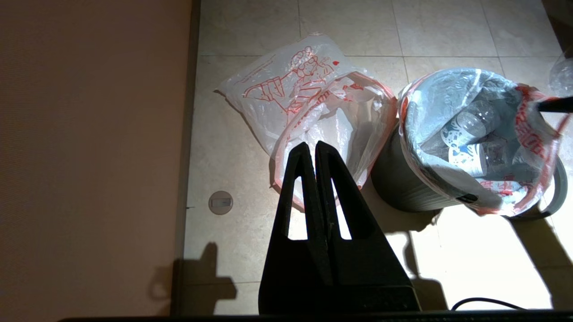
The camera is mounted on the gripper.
**From this photo, how wide is the trash bag at pixel (502,192), in inches? Digits only.**
10.2

